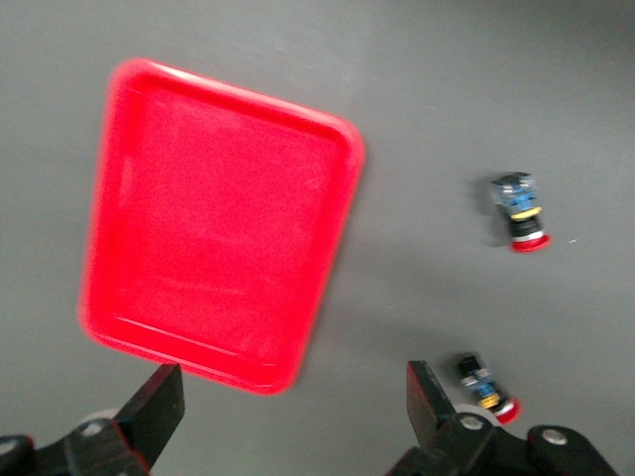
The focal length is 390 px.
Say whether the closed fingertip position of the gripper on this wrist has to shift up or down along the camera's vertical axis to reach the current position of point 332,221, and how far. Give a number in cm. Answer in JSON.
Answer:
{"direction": "up", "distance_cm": 8.4}

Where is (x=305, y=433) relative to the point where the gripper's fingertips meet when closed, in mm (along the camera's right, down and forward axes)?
(-10, 189, 337)

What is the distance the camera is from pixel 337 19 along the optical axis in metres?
0.381

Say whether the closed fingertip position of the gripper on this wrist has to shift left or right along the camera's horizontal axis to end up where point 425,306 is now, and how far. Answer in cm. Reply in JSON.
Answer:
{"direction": "right", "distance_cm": 13.2}

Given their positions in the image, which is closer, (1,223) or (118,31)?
(118,31)

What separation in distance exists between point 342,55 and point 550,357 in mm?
413

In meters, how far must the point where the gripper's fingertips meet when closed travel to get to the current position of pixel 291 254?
0.283

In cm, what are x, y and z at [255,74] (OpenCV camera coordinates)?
(-6.8, -17.5, 40.1)

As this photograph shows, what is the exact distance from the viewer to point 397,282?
44.2cm

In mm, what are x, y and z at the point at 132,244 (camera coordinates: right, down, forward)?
(-224, 3, 457)

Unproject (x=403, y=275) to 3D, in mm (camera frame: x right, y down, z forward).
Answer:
(94, 38, 439)

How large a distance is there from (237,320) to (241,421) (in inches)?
5.77

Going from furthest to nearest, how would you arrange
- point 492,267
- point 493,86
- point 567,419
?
point 567,419
point 492,267
point 493,86

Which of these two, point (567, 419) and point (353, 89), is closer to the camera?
point (353, 89)

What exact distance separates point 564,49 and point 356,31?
20.2cm

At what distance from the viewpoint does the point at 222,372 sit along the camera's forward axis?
1.519ft

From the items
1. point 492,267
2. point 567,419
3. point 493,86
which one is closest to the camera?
point 493,86

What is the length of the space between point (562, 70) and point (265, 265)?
0.367 metres

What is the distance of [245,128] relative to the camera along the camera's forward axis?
414mm

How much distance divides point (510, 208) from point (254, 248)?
0.276 m

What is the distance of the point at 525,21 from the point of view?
36.8cm

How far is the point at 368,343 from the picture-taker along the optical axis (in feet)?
1.519

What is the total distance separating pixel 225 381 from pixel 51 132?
0.351 metres

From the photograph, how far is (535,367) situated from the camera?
453mm

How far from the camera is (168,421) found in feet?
0.447

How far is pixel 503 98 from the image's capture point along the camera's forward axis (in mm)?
386

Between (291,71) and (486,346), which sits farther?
(486,346)
